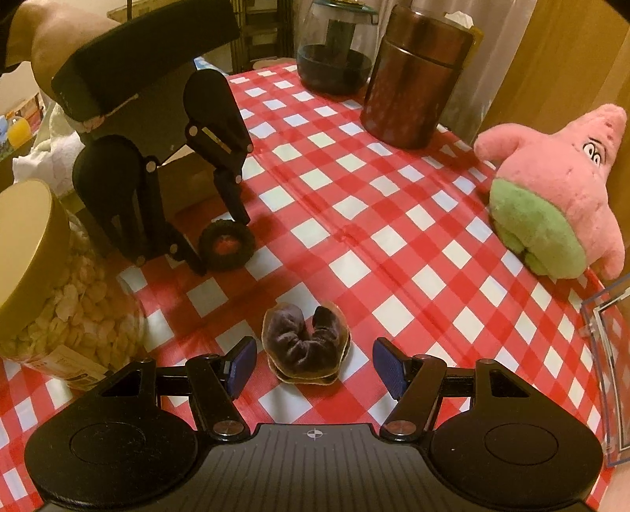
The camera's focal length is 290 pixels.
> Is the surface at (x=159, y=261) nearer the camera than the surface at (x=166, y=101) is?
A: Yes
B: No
B
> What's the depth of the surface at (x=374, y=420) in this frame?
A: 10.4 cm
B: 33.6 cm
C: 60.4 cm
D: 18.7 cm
D
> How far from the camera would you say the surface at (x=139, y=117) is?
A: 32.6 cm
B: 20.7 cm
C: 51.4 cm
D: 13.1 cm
D
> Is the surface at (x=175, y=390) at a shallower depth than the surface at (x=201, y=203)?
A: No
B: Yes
B
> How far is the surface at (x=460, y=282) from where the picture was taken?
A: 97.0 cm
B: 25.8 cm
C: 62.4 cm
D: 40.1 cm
B
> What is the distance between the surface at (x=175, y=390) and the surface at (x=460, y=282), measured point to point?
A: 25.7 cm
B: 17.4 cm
A
